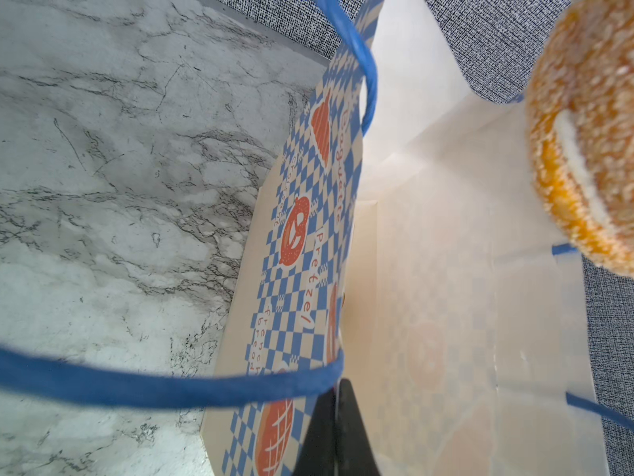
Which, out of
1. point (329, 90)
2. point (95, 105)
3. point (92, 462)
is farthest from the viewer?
point (95, 105)

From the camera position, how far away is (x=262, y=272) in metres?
0.20

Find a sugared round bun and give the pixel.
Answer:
[619, 143]

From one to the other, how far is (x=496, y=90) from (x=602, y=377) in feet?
2.25

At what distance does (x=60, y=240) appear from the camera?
271 mm

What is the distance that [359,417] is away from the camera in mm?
72

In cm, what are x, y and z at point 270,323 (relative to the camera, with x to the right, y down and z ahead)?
(-2.5, 4.5, 14.9)

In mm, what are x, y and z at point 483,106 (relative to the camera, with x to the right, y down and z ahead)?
(93, -68, 144)

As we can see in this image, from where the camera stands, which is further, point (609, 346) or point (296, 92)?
point (609, 346)

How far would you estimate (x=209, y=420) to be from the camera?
0.24 meters

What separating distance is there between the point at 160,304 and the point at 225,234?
3.89 inches

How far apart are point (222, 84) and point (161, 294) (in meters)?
0.27

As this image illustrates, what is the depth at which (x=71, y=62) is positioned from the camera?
0.31m

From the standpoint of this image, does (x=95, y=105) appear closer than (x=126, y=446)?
No

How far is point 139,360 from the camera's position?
273 millimetres

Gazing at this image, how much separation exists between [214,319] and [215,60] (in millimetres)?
329

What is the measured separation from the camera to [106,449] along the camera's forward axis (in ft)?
0.82

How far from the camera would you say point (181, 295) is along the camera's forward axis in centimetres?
30.0
